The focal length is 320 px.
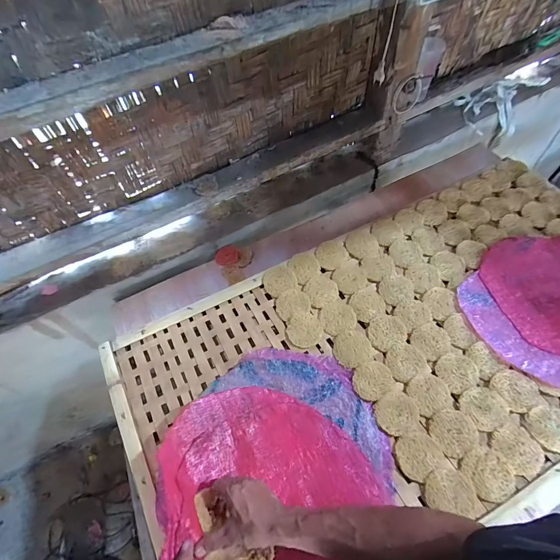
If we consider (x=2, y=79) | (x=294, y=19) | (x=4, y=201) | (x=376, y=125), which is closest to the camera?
(x=2, y=79)

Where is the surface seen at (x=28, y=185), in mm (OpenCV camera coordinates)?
(-496, -187, 633)

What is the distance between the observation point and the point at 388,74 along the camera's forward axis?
29.76 inches

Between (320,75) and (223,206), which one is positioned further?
(223,206)

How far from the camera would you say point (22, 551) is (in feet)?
3.592

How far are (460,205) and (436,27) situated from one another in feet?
1.445

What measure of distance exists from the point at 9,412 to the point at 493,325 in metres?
1.289

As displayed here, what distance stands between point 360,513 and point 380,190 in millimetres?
829

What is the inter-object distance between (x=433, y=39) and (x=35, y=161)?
958 millimetres

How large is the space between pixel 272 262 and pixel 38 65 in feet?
1.847

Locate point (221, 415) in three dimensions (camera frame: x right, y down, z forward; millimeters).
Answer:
(-111, 256, 605)

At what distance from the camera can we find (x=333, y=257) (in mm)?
784

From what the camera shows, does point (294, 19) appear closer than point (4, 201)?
Yes

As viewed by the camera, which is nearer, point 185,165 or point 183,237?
point 185,165

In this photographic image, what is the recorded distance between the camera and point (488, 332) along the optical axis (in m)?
0.656

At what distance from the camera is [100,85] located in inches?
19.88

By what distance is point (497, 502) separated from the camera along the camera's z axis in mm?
512

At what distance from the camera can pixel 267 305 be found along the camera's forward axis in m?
0.734

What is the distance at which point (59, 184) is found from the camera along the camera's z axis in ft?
2.155

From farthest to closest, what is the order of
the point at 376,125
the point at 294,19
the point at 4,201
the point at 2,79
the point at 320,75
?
the point at 376,125 > the point at 320,75 > the point at 4,201 > the point at 294,19 > the point at 2,79

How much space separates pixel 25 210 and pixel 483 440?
3.252ft

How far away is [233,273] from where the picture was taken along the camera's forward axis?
0.825m

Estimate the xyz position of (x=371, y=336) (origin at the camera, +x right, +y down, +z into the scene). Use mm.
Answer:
(196, 120, 684)
